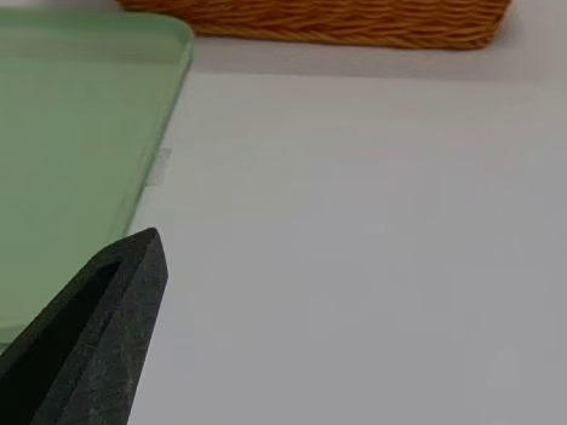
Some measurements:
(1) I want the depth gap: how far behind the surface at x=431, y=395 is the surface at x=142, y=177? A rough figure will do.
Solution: 11 cm
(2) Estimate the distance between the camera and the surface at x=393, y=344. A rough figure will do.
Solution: 28 cm
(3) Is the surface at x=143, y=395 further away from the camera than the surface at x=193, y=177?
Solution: no
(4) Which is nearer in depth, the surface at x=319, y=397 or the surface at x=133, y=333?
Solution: the surface at x=133, y=333
